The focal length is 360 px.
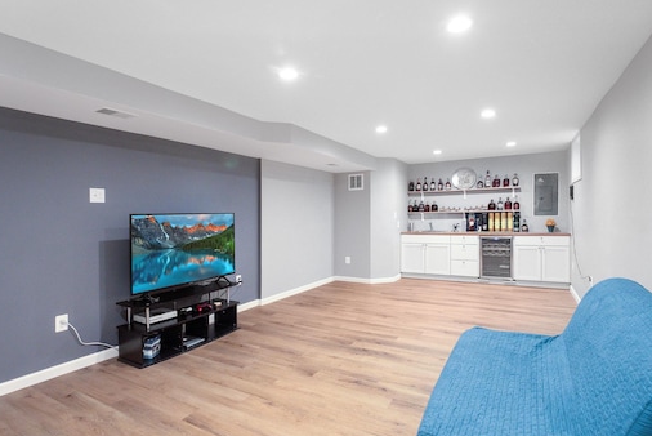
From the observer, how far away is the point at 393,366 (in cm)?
297

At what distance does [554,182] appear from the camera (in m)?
6.52

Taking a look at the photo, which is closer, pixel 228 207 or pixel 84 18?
pixel 84 18

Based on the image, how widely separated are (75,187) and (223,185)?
173cm

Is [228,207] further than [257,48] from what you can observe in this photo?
Yes

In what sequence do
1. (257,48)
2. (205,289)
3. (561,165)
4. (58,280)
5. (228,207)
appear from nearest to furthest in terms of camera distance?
(257,48) → (58,280) → (205,289) → (228,207) → (561,165)

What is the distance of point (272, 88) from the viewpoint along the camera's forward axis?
305cm

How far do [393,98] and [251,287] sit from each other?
302 centimetres

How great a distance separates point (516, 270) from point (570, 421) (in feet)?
18.0

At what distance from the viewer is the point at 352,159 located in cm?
568

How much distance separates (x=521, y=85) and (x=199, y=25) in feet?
8.42

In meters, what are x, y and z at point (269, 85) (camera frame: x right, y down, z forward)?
(-0.46, -1.05, 2.99)

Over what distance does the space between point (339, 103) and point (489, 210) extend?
178 inches

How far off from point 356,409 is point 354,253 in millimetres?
4545

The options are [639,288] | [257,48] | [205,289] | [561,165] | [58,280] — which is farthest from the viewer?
[561,165]

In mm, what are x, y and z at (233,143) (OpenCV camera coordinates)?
(-1027, -809, 4061)

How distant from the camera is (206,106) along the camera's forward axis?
11.0 ft

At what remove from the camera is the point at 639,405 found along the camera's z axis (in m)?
1.04

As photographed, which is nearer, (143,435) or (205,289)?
(143,435)

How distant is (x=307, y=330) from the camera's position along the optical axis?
155 inches

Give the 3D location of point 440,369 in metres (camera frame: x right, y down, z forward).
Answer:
(0.92, 1.23, 2.90)

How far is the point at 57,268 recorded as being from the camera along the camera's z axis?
2853 millimetres

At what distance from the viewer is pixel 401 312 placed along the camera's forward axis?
465 centimetres
